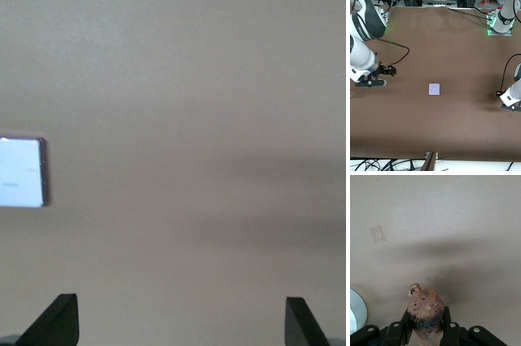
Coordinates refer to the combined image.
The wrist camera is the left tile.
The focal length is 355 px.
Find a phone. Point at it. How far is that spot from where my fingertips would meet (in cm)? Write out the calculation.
Where the fingertips would meet: at (185, 305), depth ≈ 16.4 cm
Phone: at (13, 171), depth ≈ 43.4 cm
Ahead = object depth - fingertip depth = 43.4 - 16.4 = 27.0 cm
Right of the fingertips ≈ -23.1 cm
Down from the fingertips ≈ -6.7 cm
Total distance = sqrt(ahead^2 + right^2 + down^2) = sqrt(27.0^2 + (-23.1)^2 + (-6.7)^2) = 36.2 cm
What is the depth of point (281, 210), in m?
0.44
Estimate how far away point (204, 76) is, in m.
0.41
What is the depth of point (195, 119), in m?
0.42
